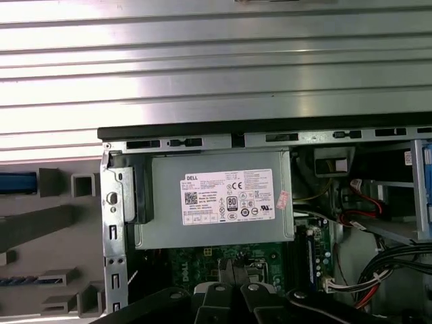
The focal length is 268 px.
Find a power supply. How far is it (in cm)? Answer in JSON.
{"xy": [216, 203], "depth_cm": 22.3}
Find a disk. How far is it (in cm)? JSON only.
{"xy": [17, 183], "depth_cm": 30.1}
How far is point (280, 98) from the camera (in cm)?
38.7
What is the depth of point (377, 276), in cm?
31.2
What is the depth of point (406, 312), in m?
0.363
